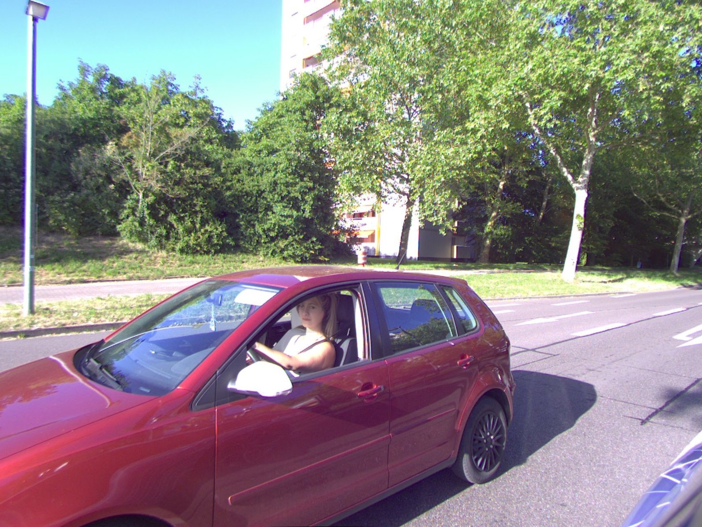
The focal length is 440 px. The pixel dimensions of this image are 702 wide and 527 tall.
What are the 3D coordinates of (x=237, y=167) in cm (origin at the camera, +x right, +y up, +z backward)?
(-605, 487, -2268)

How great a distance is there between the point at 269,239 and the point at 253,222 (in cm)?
115

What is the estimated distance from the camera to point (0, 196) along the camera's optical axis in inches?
669

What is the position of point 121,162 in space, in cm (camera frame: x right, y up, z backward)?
(-1081, 456, -1986)

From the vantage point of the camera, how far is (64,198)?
17776 millimetres

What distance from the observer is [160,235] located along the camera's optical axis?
62.5 ft

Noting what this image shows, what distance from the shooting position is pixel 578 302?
1581 cm

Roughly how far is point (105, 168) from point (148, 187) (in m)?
2.32

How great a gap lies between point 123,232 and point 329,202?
10725 mm

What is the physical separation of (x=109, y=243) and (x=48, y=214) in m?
2.70

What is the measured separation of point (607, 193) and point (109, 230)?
50.6 meters

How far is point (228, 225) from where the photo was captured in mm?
21873

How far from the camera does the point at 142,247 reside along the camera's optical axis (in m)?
18.1

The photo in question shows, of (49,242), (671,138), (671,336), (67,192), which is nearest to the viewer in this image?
(671,336)

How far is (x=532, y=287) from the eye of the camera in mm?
19219

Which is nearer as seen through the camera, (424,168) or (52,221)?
(52,221)

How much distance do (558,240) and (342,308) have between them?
40462mm

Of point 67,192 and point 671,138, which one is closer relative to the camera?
point 67,192

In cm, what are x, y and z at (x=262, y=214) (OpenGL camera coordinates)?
(-443, 234, -2140)

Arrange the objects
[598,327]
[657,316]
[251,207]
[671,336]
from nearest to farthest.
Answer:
[671,336] → [598,327] → [657,316] → [251,207]

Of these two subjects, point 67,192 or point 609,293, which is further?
point 609,293

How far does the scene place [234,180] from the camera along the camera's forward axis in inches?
856

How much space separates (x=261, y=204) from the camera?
22.0 m
